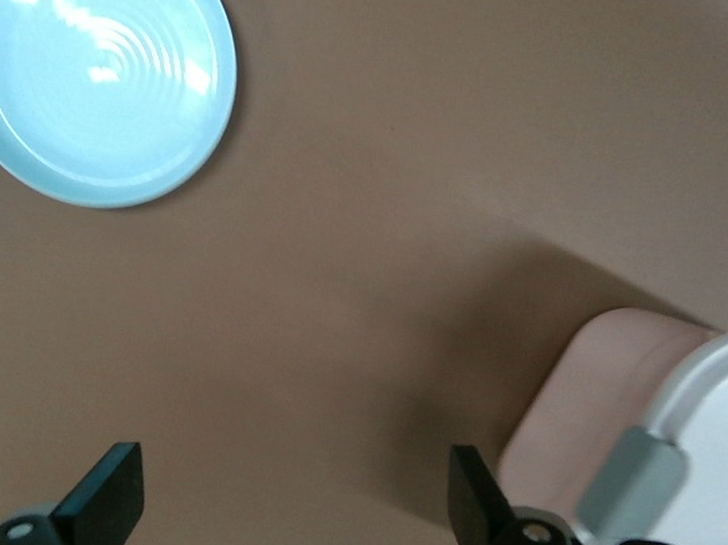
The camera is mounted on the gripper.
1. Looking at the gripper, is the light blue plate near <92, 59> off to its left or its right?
left
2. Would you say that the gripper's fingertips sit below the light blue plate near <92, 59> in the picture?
yes
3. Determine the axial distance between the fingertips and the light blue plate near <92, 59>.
20.1 cm
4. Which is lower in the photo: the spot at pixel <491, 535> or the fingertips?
the spot at pixel <491, 535>
